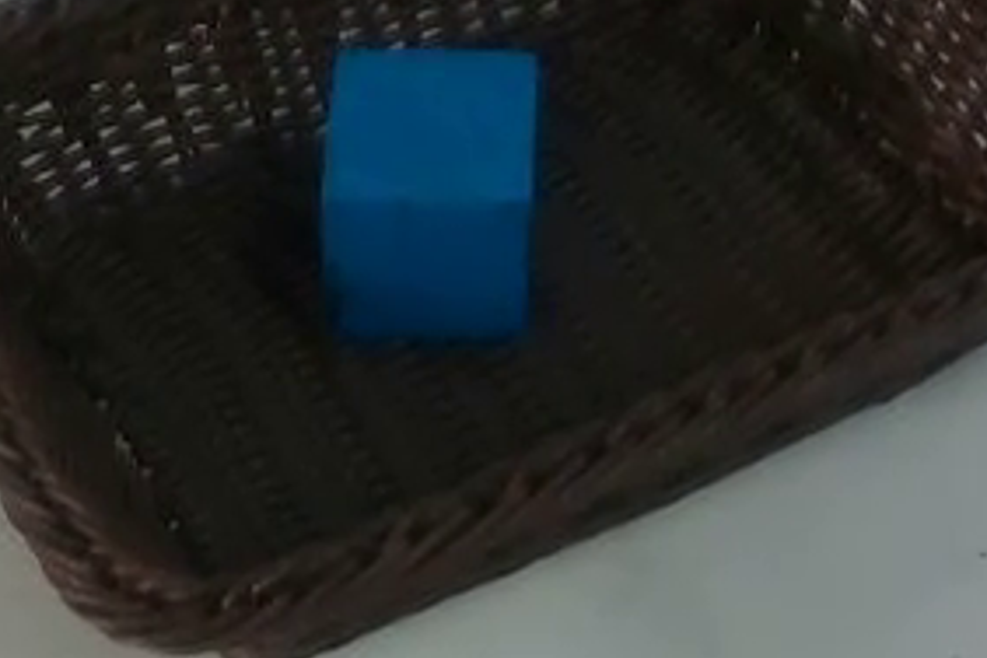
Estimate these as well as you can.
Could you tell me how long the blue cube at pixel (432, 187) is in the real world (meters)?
around 0.069 meters
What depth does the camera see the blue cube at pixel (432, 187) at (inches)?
around 19.4 inches
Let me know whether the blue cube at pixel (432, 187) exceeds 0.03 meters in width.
yes
